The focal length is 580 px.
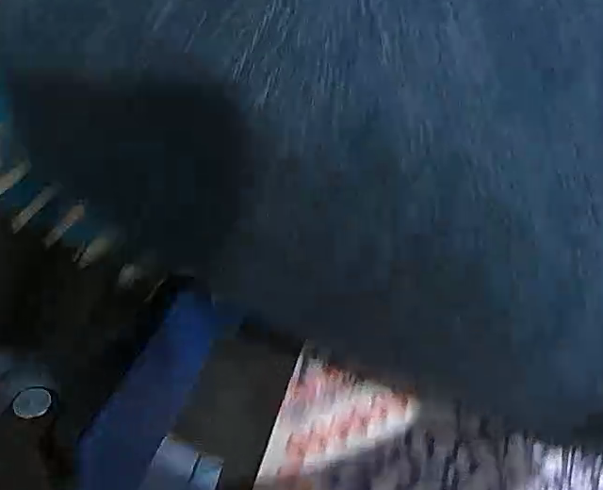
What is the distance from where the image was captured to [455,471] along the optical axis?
129mm

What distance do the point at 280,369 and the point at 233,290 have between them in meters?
0.032

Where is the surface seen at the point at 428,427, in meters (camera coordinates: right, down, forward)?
(0.027, 0.044, 0.130)

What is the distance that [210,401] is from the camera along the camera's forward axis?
0.122 meters

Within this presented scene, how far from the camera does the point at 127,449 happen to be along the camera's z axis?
0.085m

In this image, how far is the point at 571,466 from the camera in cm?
13.6

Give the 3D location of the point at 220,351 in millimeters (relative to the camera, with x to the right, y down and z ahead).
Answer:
(-18, 23, 124)

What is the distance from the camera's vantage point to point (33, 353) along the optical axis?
12.5cm

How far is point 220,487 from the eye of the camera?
0.119 metres

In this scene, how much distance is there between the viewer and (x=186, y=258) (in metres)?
0.099

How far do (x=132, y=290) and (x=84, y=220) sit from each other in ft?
0.063

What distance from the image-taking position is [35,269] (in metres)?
0.125

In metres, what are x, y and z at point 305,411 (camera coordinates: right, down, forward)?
(0.000, 0.037, 0.126)

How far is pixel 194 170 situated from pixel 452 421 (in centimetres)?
8.6

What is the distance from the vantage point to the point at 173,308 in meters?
0.105

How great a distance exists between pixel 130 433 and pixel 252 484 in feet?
0.140

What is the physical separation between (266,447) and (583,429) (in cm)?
6.9

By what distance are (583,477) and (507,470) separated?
25 mm
